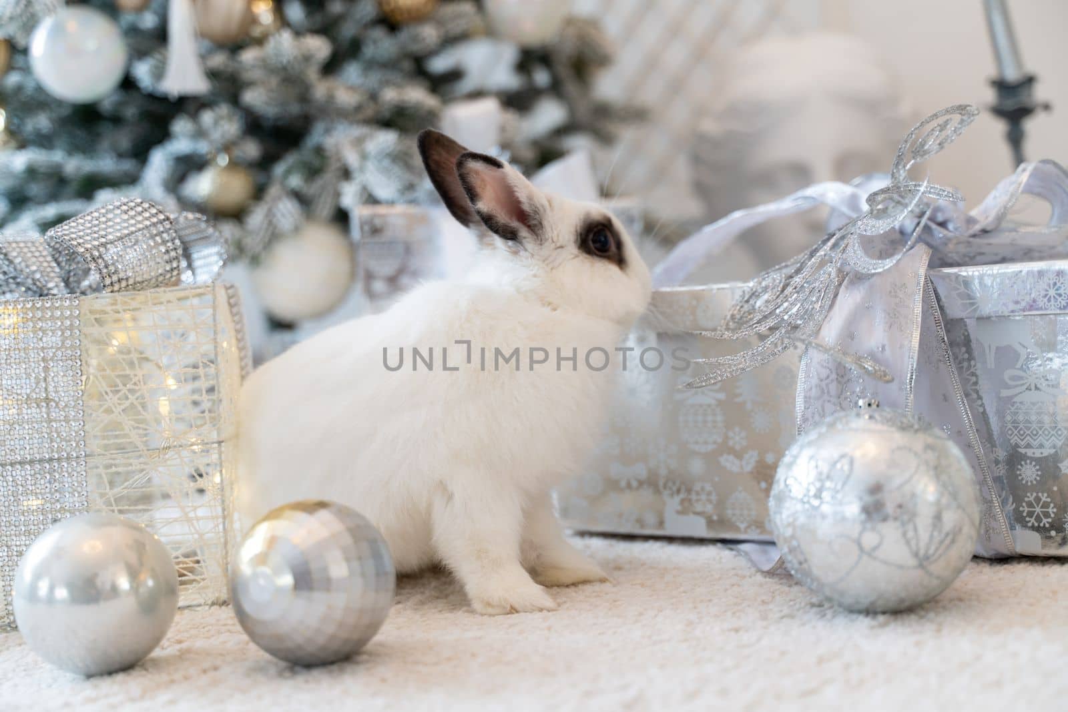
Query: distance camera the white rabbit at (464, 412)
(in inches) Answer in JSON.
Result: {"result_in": 22.1}
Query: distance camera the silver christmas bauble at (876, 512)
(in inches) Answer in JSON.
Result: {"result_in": 19.3}
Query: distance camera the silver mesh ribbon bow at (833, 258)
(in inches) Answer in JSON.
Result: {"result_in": 23.4}
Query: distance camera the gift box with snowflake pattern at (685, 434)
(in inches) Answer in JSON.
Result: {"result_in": 25.9}
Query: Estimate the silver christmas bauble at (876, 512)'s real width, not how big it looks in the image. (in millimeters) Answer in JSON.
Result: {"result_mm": 75}
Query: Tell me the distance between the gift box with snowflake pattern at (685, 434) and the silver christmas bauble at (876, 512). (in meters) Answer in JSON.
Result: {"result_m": 0.176}
